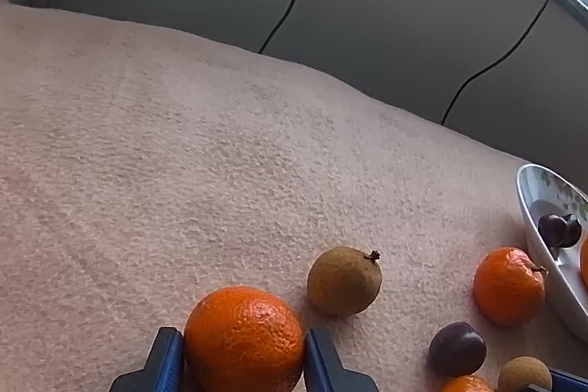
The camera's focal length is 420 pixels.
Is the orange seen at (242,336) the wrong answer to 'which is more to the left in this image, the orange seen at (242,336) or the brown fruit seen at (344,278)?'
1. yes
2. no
2
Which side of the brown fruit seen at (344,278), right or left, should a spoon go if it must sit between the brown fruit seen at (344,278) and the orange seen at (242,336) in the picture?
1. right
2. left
2
